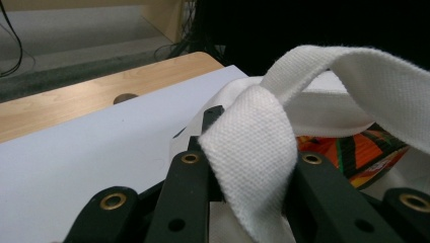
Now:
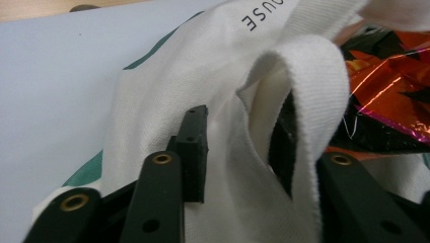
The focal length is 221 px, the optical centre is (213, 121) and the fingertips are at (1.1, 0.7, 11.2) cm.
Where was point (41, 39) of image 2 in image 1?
[96, 129]
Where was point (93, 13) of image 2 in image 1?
[132, 102]
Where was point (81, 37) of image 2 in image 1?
[125, 122]
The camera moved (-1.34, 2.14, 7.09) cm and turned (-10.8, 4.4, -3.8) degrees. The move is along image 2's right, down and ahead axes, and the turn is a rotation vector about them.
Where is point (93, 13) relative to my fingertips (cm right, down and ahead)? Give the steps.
Match in image 1: (132, 102)
Lens distortion: small
Corrected for the turn = (132, 102) rotated by (10.8, -4.4, 3.8) degrees = (112, 51)
Disparity in y = 51 - 13 = 38 px
Pixels from centre = 51 - 121 = -70 px
Depth = (focal length * move down - pixels from centre * move ahead) / disparity = (221 * 2.14 - (-70) * 7.09) / 38 = (472.94 - (-496.3)) / 38 = 969.24 / 38 = 25.5 cm
Right of the camera ≈ -14.0 cm
Down from the camera ≈ -12.6 cm
Offset = (right, down, depth) - fingertips = (-14.0, -12.6, 25.5) - (1.1, 0.7, 11.2) = (-15.1, -13.3, 14.3) cm
Between the fingers? no
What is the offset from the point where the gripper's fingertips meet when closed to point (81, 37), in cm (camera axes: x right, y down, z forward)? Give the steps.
Match in image 1: (125, 122)
Lens distortion: small
Corrected for the turn = (125, 122) rotated by (10.8, -4.4, 3.8) degrees = (104, 72)
Disparity in y = 72 - 37 = 35 px
Pixels from centre = 72 - 121 = -49 px
Depth = (focal length * move down - pixels from centre * move ahead) / disparity = (221 * 2.14 - (-49) * 7.09) / 35 = (472.94 - (-347.41)) / 35 = 820.35 / 35 = 23.4 cm
Right of the camera ≈ -14.2 cm
Down from the camera ≈ -8.9 cm
Offset = (right, down, depth) - fingertips = (-14.2, -8.9, 23.4) - (1.1, 0.7, 11.2) = (-15.3, -9.6, 12.2) cm
Between the fingers? no
